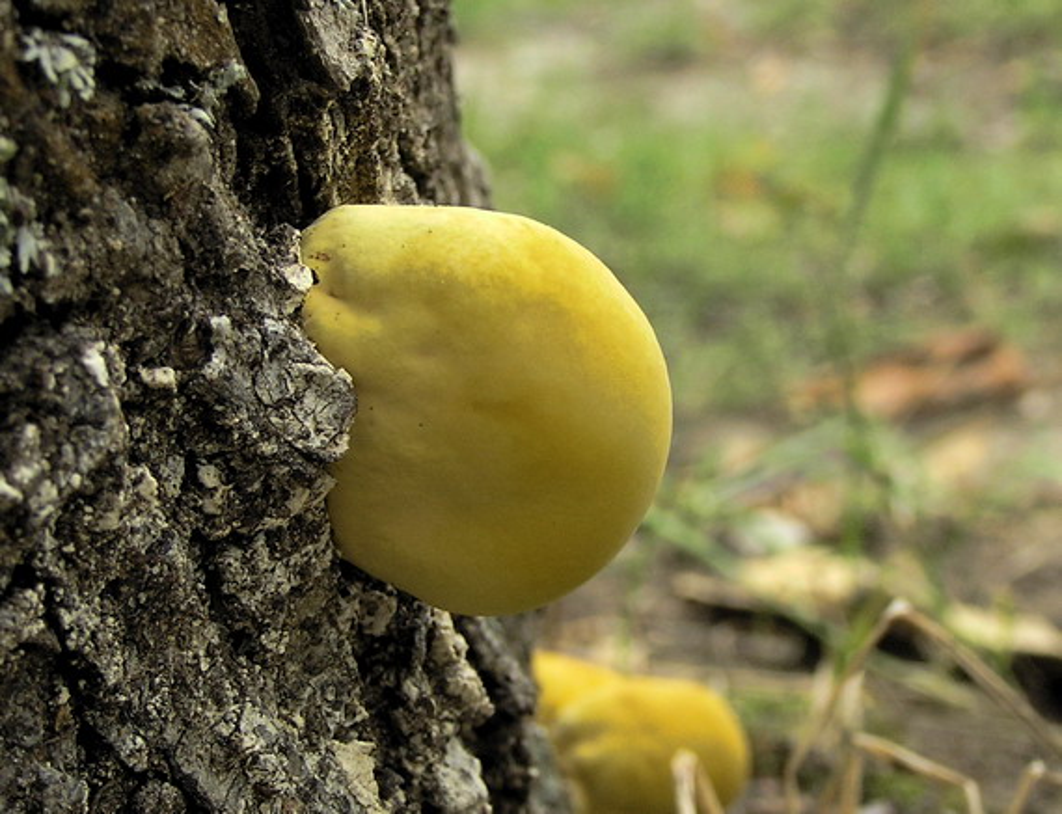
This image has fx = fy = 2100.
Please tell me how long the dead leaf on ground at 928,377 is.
97 mm
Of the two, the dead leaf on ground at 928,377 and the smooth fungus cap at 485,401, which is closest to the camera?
the smooth fungus cap
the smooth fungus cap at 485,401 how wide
64 mm
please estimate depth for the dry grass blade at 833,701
458 mm
